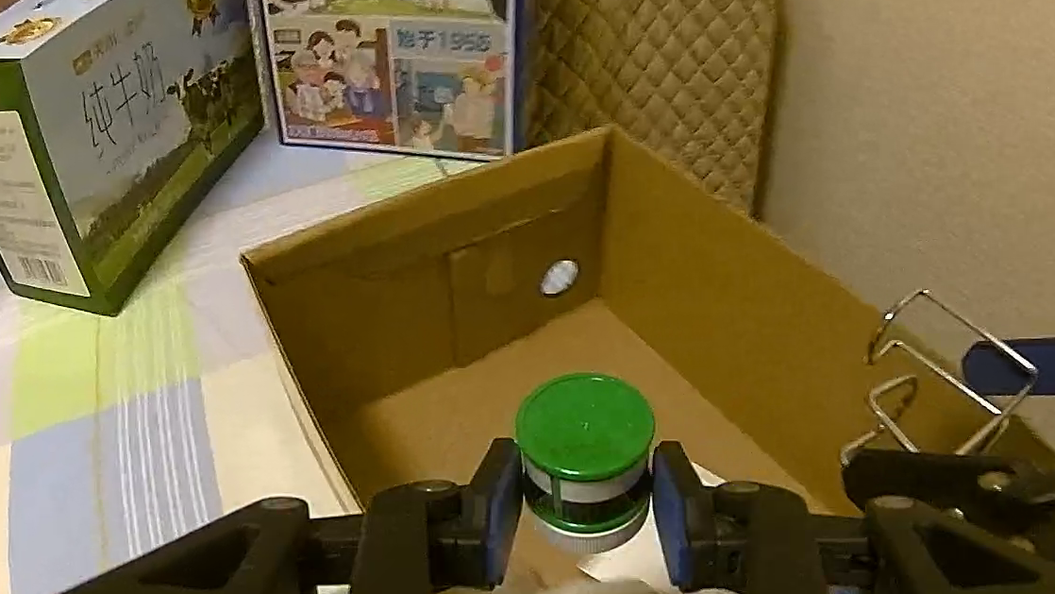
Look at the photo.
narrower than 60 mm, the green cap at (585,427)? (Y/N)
Y
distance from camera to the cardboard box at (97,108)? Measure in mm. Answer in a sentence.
The distance from the camera to the cardboard box at (97,108) is 364 mm.
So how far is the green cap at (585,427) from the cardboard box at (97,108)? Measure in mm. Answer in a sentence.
The distance of the green cap at (585,427) from the cardboard box at (97,108) is about 414 mm.
